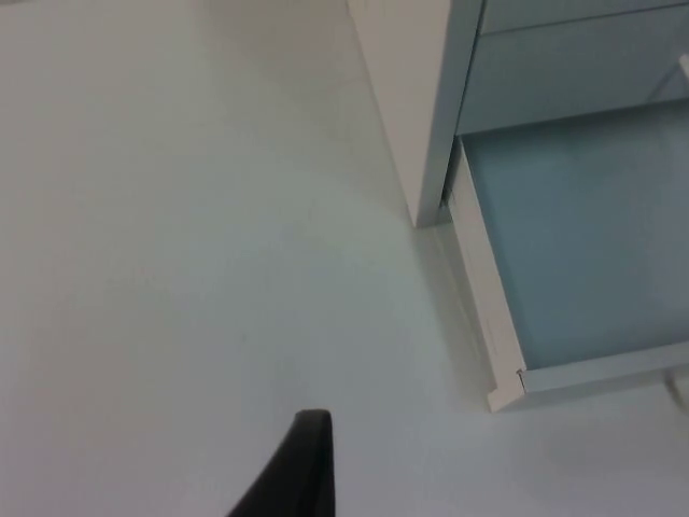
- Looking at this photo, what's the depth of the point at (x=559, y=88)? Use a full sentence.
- The point at (x=559, y=88) lies at roughly 36.1 cm from the camera.
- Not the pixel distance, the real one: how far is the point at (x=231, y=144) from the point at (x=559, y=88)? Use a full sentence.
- distance from the point at (x=231, y=144) to the point at (x=559, y=88) is roughly 25.1 cm
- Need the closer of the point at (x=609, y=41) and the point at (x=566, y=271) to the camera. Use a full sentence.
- Of the point at (x=609, y=41) and the point at (x=566, y=271), the camera is closer to the point at (x=609, y=41).
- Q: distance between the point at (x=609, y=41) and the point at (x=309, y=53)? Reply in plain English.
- Straight-line distance, the point at (x=609, y=41) to the point at (x=309, y=53): 27.8 cm.
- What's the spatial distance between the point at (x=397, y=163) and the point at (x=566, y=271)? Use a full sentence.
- The real-world distance between the point at (x=397, y=163) and the point at (x=566, y=271) is approximately 14.2 cm.
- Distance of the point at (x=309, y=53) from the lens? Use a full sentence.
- The point at (x=309, y=53) lies at roughly 55.1 cm from the camera.
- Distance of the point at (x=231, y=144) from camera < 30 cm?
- no
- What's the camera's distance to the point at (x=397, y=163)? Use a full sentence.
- The point at (x=397, y=163) lies at roughly 48.4 cm from the camera.
